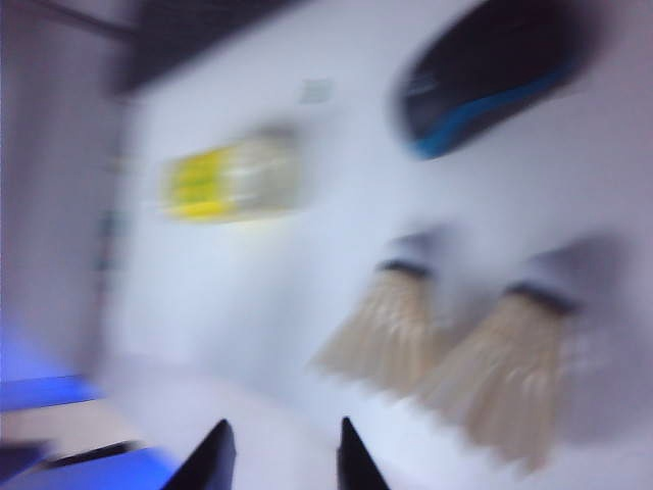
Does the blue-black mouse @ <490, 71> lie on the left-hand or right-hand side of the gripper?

right

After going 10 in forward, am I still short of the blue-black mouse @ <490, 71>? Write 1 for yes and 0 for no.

0

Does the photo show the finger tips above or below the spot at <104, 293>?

below

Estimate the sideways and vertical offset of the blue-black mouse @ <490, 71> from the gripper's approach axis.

right by 3.1 in, up by 1.4 in

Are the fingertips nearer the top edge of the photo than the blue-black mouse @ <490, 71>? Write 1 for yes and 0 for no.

0

